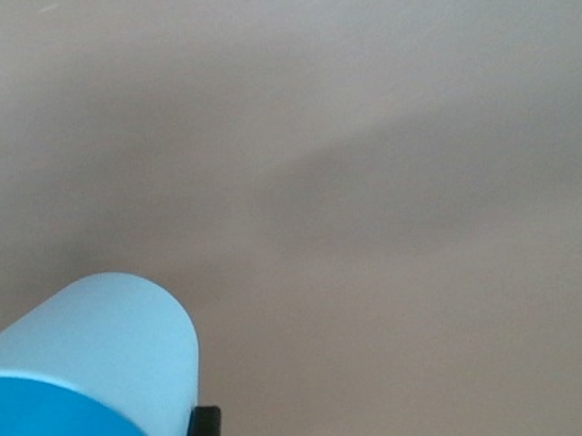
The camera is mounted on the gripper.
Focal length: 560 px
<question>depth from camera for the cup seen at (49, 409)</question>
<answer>That's 0.194 meters.</answer>
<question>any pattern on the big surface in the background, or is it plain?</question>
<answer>Mostly plain, with soft shadows</answer>
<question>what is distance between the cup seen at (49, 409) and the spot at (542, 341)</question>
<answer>Roughly 0.294 meters.</answer>
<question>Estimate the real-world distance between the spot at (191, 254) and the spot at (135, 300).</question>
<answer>About 0.154 meters, straight-line.</answer>
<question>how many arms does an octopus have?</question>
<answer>Eight</answer>
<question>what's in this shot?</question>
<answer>A light blue, rounded, cup-like object with a deeper blue inside sits at the lower left, next to a small black piece, against a plain greyish-beige surface with soft shadows.</answer>
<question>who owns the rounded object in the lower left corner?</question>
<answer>Can't tell who owns it from a photo.</answer>
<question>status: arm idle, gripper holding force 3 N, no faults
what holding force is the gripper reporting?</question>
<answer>3 N</answer>
